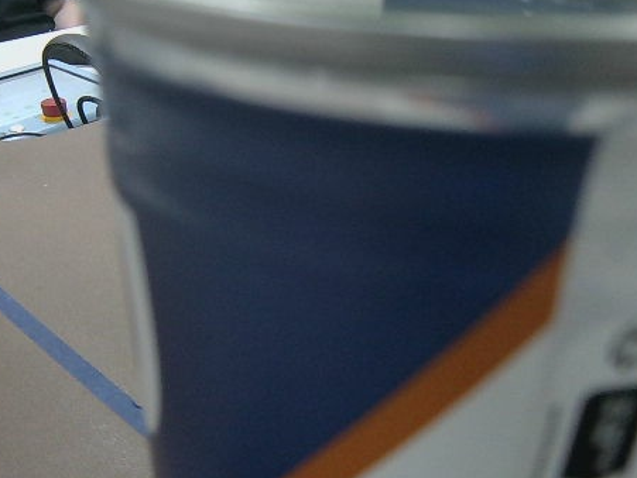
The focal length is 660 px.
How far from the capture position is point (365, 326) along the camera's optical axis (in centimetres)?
13.1

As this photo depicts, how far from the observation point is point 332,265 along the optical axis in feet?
0.429

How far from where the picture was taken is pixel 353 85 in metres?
0.138

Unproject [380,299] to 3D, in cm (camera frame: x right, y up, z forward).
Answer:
(1.2, -1.2, 13.0)

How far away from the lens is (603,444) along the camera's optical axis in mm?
146

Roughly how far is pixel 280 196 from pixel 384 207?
0.86 inches

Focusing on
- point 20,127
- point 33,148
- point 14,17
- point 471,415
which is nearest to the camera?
point 471,415

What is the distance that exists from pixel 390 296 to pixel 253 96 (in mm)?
53

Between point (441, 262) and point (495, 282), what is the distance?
0.012m

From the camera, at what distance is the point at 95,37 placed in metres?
0.190

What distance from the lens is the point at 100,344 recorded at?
0.336 metres

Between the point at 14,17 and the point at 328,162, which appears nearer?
the point at 328,162

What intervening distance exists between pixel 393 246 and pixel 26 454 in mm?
222

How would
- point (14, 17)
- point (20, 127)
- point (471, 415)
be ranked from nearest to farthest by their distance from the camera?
point (471, 415)
point (20, 127)
point (14, 17)

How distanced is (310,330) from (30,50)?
3.715 feet

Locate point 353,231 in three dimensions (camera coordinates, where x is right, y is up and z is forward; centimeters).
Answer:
(0.7, 0.1, 13.1)

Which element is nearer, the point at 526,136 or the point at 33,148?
the point at 526,136

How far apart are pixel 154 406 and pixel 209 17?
201 millimetres

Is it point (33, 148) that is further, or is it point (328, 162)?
point (33, 148)

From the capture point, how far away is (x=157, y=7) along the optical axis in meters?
0.158

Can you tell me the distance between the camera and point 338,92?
13.7cm

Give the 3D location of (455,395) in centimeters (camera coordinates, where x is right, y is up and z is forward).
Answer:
(2.7, -3.1, 13.1)

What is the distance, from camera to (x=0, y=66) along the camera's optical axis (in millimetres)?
1013
